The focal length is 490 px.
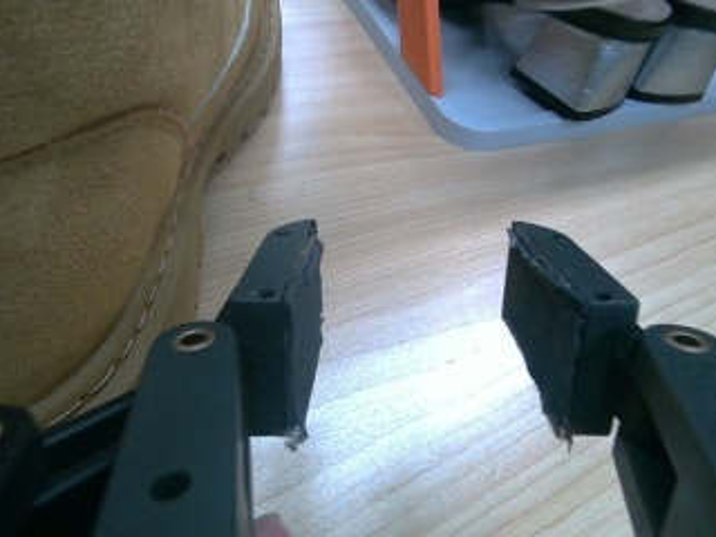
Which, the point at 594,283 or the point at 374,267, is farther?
the point at 374,267

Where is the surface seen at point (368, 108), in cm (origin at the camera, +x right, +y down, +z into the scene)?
(0.6, -8.2, 24.9)

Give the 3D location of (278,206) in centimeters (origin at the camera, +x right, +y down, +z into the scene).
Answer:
(-3.3, -2.6, 20.3)

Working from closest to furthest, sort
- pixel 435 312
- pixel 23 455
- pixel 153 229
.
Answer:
pixel 23 455, pixel 153 229, pixel 435 312

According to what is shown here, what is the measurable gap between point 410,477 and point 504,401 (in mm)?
43

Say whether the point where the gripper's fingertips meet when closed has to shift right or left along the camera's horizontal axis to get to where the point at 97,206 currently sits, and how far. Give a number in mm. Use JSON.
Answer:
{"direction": "left", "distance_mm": 60}

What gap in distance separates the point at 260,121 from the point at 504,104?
0.127 meters

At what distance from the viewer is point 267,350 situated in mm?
81

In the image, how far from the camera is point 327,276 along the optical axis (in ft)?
0.610

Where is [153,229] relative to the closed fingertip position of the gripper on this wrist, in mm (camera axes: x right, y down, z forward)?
(-58, -5, 8)

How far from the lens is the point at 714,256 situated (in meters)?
0.220

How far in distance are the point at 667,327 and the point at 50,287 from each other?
108 millimetres

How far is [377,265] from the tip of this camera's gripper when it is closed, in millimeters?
85

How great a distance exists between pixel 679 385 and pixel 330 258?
0.142m

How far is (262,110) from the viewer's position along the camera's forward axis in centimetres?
23.0

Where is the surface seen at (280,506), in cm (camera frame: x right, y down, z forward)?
(-2.2, 6.8, 13.8)

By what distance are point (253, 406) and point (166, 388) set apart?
0.020 metres

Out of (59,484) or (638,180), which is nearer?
(59,484)

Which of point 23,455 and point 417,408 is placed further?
point 417,408

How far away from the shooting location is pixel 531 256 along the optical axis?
97 millimetres

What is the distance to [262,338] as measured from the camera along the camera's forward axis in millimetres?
81

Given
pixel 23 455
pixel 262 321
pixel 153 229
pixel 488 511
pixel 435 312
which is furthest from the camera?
pixel 435 312

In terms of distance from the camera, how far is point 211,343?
7.5cm

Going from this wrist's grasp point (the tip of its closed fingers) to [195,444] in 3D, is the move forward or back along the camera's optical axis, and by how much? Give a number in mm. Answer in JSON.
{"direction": "back", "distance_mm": 50}

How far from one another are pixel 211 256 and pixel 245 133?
65mm

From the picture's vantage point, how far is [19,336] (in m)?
0.093

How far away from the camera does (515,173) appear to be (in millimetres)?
235
